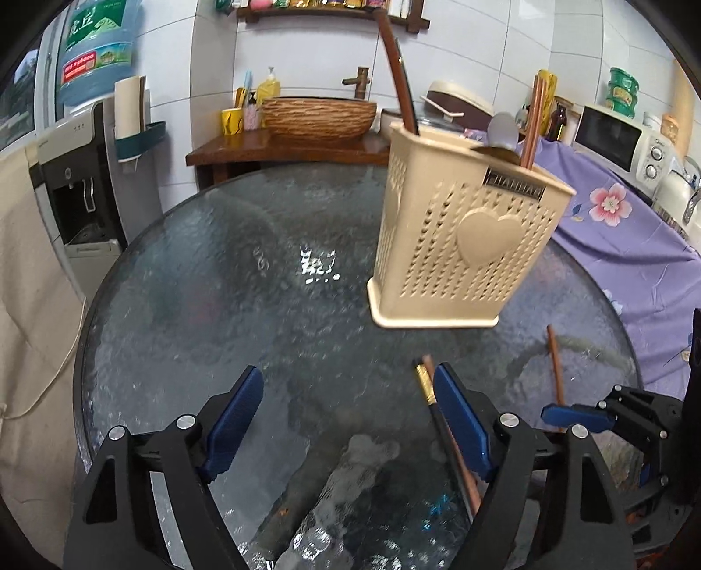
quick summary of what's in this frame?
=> A wrist-camera view of a round, dark glassy table with a beige perforated utensil holder and some loose chopstick-like sticks on it, with a sink, water dispenser and microwave in the background.
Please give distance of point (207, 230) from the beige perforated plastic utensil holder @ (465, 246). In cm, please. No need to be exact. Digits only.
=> 31
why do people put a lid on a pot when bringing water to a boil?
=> The lid traps heat and steam, so the water boils faster.
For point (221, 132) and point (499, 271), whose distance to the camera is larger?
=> point (221, 132)
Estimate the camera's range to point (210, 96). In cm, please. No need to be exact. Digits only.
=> 65
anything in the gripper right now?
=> No, the jaws are open with nothing held between them.
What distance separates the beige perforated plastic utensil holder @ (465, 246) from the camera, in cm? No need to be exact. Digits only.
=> 17
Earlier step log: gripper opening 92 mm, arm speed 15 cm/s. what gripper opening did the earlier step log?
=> 92 mm
